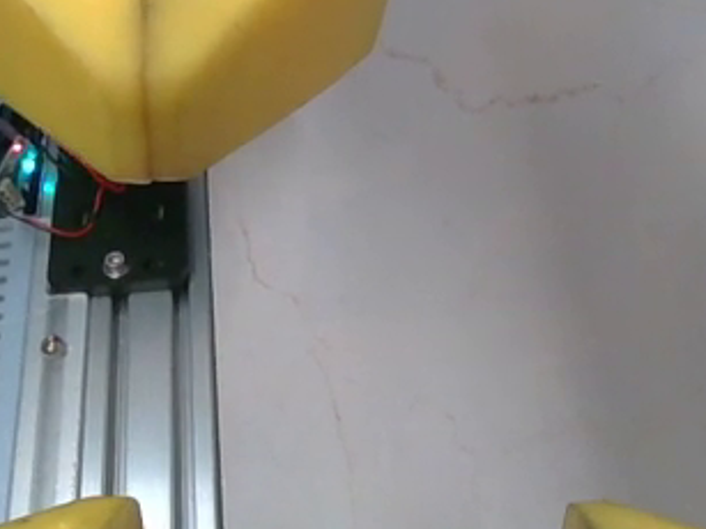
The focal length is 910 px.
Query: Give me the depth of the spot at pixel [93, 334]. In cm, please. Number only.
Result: 43.5
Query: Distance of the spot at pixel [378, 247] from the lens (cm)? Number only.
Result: 46.6
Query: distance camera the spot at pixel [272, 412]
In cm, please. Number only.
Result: 41.2
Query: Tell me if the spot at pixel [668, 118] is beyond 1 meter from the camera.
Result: No
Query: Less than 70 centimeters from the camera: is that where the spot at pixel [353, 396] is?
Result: Yes
